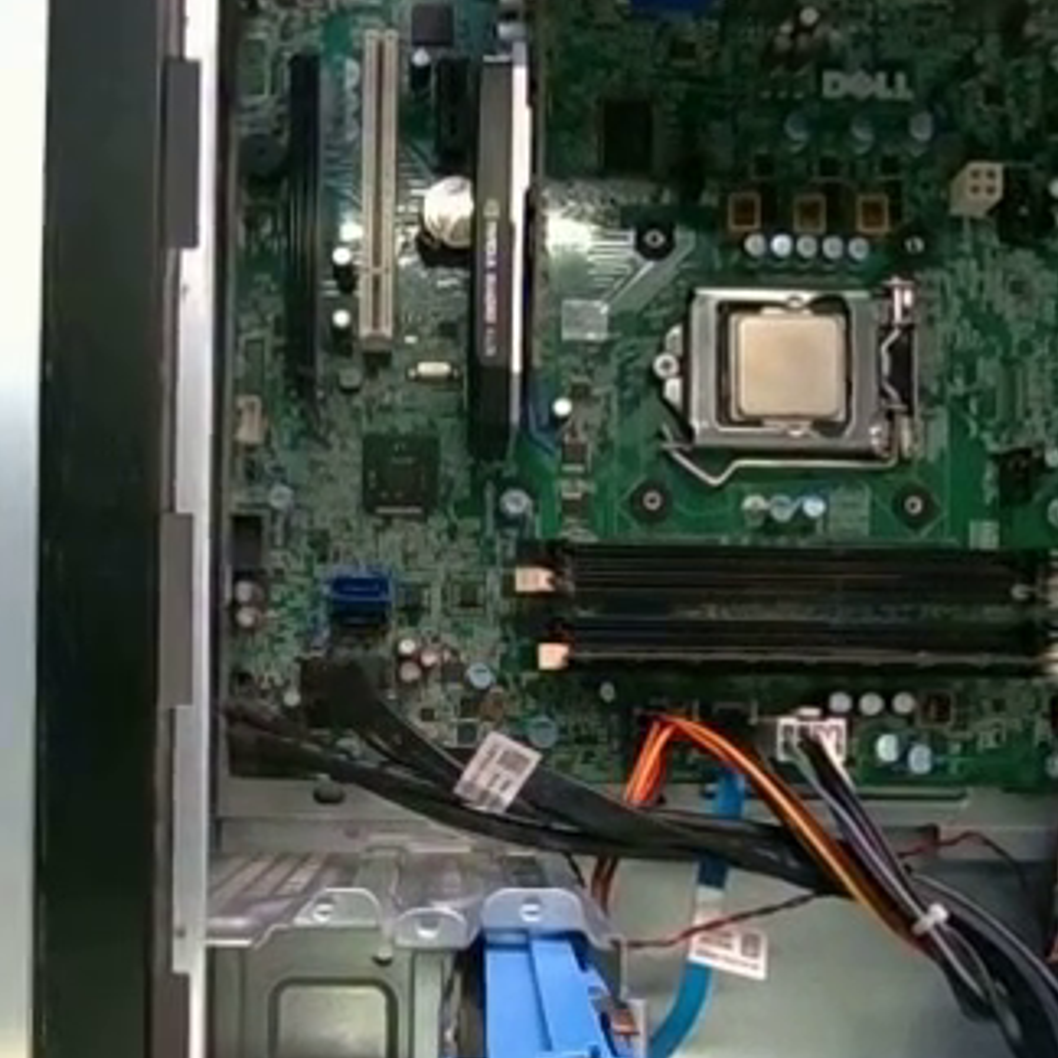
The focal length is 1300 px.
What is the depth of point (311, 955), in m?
0.379
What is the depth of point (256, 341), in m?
0.364
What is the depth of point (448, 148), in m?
0.359
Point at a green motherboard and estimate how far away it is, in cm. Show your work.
Location: (788, 279)
Edge pixels: (644, 712), (671, 7)
Size in pixels = √((671 − 644)² + (712 − 7)²) = 706 px
Actual size ≈ 20.2 cm
Distance from the camera = focal length × actual size / size in pixels = 1300 × 20.2 / 706 = 37.2 cm
